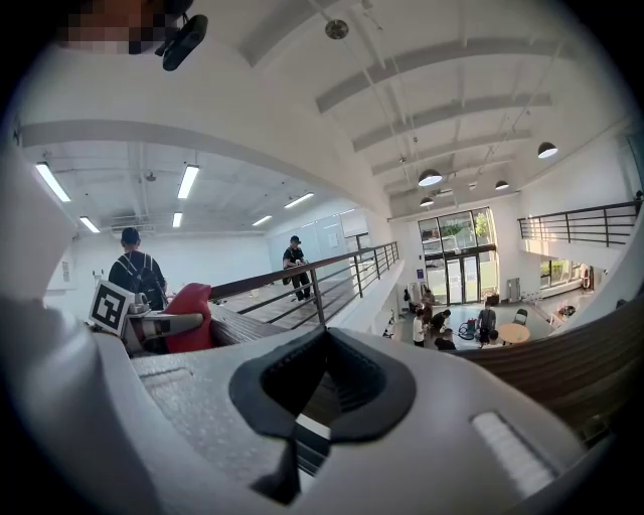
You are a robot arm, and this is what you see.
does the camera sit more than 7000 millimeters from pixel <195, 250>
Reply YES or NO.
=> NO
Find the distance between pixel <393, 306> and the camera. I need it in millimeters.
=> 6419
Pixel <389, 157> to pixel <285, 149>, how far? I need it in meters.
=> 3.749
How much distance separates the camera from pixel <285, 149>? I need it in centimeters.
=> 144.7
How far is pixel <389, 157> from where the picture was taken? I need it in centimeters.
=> 386.0
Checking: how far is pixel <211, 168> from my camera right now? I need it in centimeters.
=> 281.3
